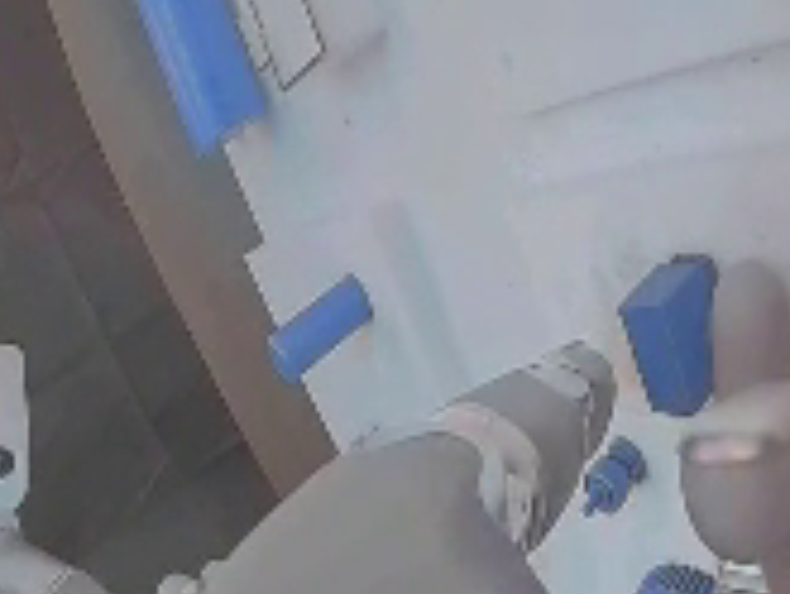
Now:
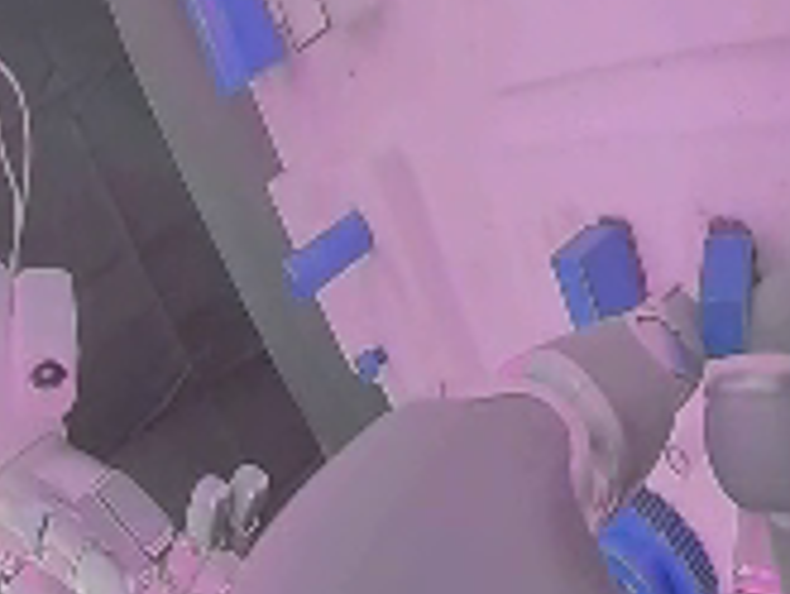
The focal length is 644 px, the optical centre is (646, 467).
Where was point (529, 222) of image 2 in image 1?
[573, 270]
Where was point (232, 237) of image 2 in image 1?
[207, 322]
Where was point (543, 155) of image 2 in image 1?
[594, 187]
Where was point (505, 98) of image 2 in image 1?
[544, 121]
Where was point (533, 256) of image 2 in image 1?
[580, 310]
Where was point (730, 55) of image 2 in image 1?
out of view
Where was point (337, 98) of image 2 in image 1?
[327, 148]
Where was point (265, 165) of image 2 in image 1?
[242, 235]
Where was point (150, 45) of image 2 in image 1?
[118, 119]
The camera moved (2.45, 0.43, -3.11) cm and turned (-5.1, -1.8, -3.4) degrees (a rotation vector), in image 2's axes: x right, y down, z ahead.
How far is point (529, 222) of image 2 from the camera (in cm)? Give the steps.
Same point in image 1: (573, 270)
Lens distortion: too large to triangulate
Estimated depth: about 18.7 cm
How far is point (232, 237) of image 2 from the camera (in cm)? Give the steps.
Same point in image 1: (207, 322)
Lens distortion: too large to triangulate
Estimated depth: about 52.6 cm
